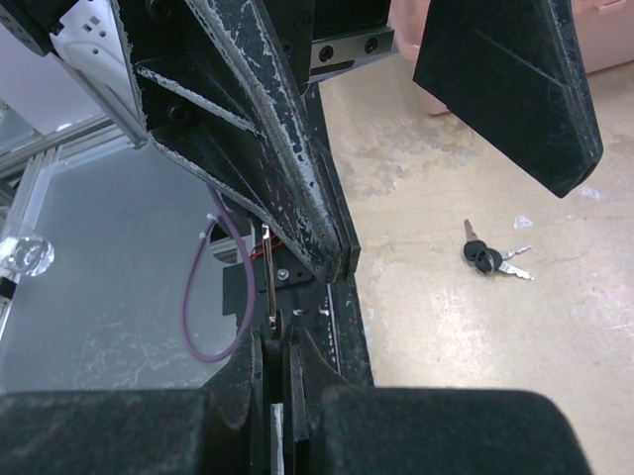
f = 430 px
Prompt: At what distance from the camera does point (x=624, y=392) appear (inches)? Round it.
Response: Close to 14 inches.

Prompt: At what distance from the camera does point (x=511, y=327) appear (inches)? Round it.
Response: Close to 16 inches.

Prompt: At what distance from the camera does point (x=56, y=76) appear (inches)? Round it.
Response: Close to 33 inches.

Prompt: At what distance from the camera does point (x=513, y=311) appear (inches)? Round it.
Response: Close to 16 inches.

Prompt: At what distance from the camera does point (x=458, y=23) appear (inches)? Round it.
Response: Close to 5 inches.

